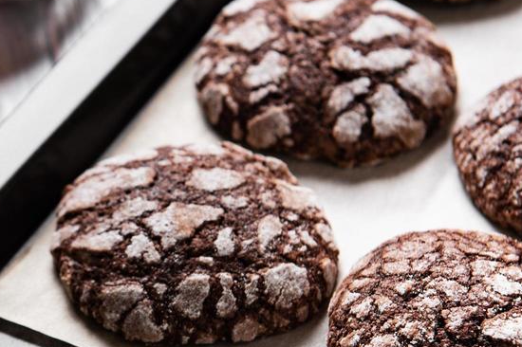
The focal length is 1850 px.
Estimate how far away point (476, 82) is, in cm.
57.6
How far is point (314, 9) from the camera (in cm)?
57.5
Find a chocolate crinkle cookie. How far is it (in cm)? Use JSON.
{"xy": [193, 246], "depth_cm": 51.8}
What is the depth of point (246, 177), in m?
0.534
